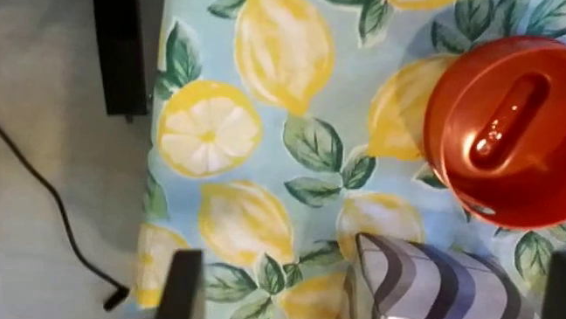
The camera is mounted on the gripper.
Prompt: Range to the striped tissue box at 440,287 in inches? Digits only.
Response: 16.7

Prompt: Range to the spot at pixel 80,6 in inches? Digits only.
Response: 46.9

Prompt: Range to the spot at pixel 384,195 in inches? Digits only.
Response: 19.2

Prompt: Range to the spot at pixel 36,248 in inches? Digits only.
Response: 52.2

